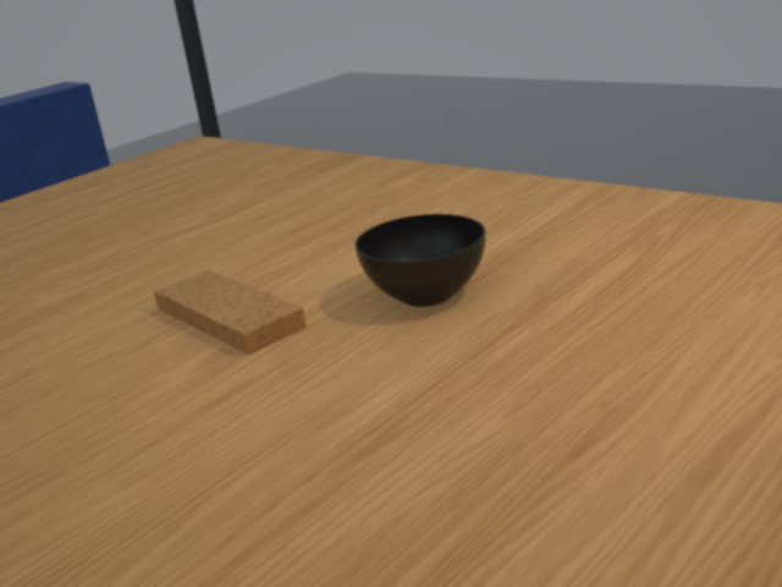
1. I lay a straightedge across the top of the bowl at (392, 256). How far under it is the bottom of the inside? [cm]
4.4 cm
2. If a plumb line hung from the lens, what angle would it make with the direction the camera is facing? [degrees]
66 deg
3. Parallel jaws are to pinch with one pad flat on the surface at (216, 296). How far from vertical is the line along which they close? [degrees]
0 deg
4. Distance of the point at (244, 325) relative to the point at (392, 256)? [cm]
13.6 cm
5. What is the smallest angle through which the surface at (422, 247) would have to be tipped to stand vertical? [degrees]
30 deg
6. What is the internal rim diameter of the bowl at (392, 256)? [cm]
9.3 cm
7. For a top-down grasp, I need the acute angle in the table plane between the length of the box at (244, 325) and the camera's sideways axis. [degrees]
48 deg
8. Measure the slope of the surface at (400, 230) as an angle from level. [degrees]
80 deg
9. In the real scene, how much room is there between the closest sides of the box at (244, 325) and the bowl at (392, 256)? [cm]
5.2 cm
